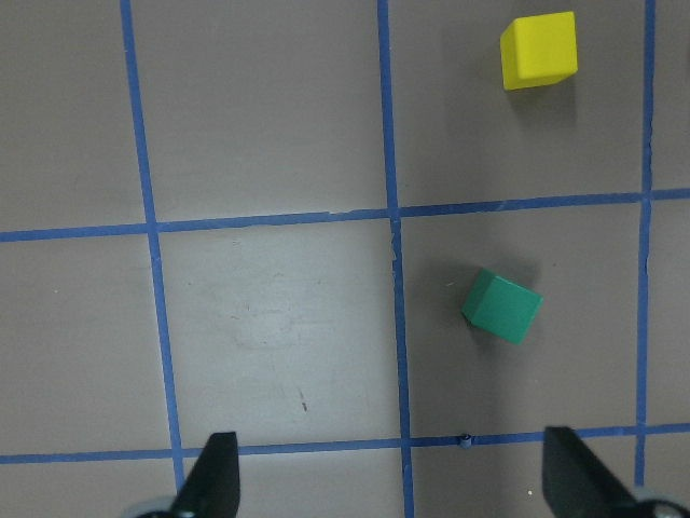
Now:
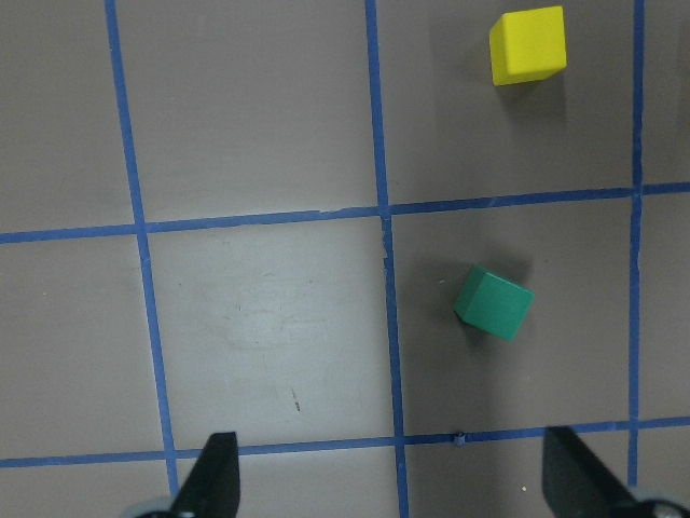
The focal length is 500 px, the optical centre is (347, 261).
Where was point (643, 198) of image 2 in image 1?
[652, 203]
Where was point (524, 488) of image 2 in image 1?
[530, 491]
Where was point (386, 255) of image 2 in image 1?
[395, 257]
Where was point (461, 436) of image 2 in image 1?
[468, 439]
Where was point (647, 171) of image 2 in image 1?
[657, 176]
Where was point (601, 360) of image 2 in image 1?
[608, 365]
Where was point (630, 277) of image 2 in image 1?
[638, 282]
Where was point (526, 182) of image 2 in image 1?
[536, 186]
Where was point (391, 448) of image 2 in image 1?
[398, 450]
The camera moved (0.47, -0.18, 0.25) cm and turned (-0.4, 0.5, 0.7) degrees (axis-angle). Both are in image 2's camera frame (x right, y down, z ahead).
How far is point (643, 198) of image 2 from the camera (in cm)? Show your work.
In image 1: (652, 203)
Lens distortion: small
With the camera's turn undone = (652, 203) rotated by (0.4, -0.5, -0.7) degrees = (646, 196)
Disparity in x = 646 - 643 = 3 px, too small to triangulate
Depth ~ 48.1 cm
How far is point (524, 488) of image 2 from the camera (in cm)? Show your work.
In image 1: (530, 491)
Lens distortion: small
With the camera's turn undone = (530, 491) rotated by (0.4, -0.5, -0.7) degrees = (527, 484)
Disparity in y = 484 - 488 = -4 px, too small to triangulate
Depth ~ 52.8 cm
